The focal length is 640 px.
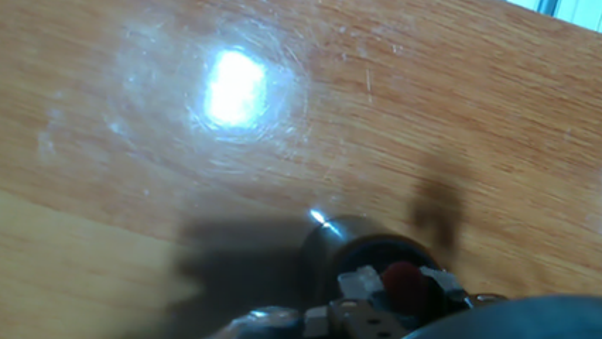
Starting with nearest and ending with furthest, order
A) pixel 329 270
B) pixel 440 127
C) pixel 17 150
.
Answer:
pixel 329 270 < pixel 17 150 < pixel 440 127

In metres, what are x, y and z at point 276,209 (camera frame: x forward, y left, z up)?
(0.317, 0.012, -0.020)

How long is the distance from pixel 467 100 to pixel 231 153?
0.403ft

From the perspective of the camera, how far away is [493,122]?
12.99 inches

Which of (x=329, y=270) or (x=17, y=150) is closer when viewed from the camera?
(x=329, y=270)

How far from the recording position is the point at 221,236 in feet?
1.03

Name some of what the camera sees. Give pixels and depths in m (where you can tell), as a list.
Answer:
- red bulb [402,278]
- dark bottle [345,243]: 0.239 m

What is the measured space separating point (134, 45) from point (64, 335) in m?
0.14

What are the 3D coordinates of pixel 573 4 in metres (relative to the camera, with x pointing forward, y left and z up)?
(0.338, -0.143, 0.086)

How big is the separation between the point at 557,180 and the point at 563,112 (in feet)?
0.12

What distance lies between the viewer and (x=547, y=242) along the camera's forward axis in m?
0.34

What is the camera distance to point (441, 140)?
0.33 meters

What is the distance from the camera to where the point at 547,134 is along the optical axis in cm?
33.4

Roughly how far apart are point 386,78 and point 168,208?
0.414 ft

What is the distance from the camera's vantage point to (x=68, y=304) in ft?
1.00

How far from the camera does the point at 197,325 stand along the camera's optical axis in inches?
12.36

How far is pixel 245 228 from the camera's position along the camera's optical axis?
1.035 feet

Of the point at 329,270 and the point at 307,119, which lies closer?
the point at 329,270
